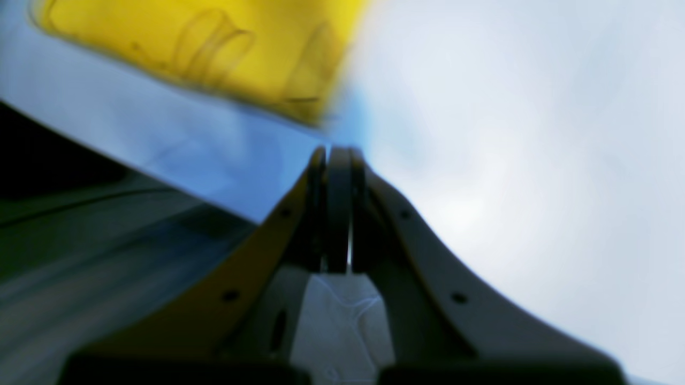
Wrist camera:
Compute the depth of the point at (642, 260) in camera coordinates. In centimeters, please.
17.2cm.
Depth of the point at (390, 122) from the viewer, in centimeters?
18.3cm.
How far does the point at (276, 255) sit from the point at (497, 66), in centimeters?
17.0cm.
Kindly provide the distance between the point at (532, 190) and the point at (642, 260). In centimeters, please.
7.8cm.
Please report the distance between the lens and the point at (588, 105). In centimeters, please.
16.6cm.
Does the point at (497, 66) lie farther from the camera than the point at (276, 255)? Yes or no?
Yes.
